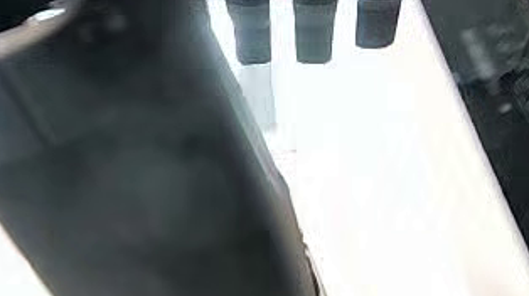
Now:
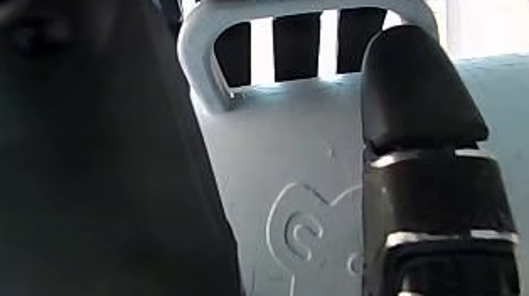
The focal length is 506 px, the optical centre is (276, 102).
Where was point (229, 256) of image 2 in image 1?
on the gripper
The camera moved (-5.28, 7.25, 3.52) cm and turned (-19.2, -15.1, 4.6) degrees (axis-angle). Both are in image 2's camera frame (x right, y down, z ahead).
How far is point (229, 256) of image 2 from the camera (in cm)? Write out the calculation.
Same point in image 1: it moves with the camera, so can't triangulate
Estimated depth ≈ 7.2 cm
